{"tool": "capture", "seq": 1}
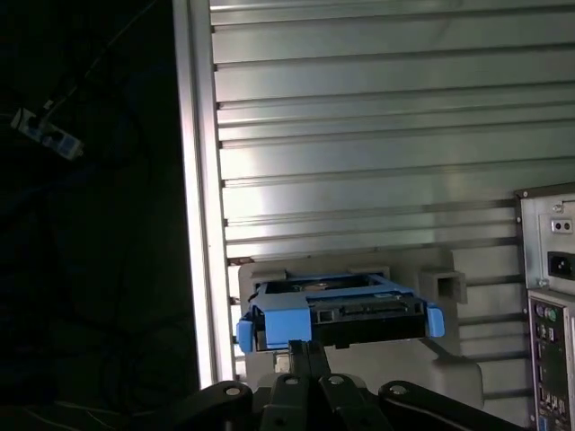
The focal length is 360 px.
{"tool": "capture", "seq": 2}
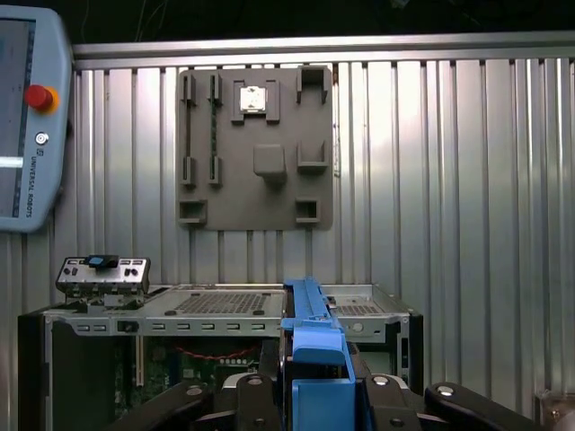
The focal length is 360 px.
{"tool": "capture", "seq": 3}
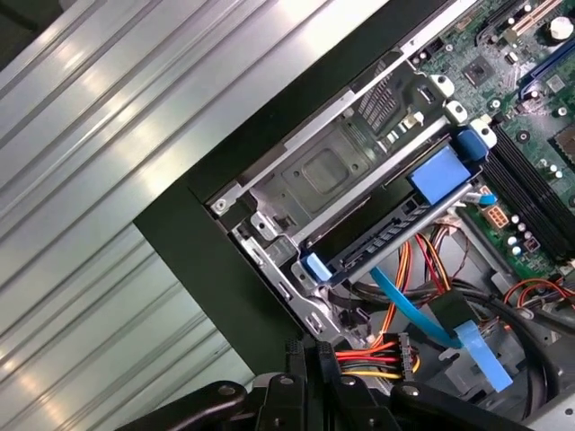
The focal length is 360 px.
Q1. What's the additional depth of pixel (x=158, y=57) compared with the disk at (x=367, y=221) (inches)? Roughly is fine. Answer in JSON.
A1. {"answer_in": 6}

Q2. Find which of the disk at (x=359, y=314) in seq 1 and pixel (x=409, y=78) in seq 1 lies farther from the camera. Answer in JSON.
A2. {"answer": "pixel (x=409, y=78) in seq 1"}

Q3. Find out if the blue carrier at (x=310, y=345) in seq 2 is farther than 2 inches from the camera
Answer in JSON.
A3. {"answer": true}

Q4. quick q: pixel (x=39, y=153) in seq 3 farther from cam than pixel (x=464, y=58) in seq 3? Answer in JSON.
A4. {"answer": true}

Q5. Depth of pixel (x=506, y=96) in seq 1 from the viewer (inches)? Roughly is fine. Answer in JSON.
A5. {"answer_in": 15}

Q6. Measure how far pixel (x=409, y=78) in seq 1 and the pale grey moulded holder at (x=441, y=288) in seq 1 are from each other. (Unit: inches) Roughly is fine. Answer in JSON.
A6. {"answer_in": 9}

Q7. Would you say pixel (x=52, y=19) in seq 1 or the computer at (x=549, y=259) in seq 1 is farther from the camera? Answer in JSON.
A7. {"answer": "pixel (x=52, y=19) in seq 1"}

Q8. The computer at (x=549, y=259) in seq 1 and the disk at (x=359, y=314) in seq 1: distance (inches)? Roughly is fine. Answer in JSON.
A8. {"answer_in": 10}

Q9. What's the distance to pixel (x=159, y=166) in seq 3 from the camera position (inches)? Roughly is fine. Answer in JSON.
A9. {"answer_in": 14}

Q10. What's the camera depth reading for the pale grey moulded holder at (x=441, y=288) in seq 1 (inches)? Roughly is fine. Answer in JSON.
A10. {"answer_in": 14}

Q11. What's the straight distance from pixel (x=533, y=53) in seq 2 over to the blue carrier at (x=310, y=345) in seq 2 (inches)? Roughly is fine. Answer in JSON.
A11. {"answer_in": 22}

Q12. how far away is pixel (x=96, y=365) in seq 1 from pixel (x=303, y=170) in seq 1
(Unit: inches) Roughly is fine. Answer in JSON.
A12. {"answer_in": 47}

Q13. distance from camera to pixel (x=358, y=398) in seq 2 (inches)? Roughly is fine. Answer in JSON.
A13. {"answer_in": 5}

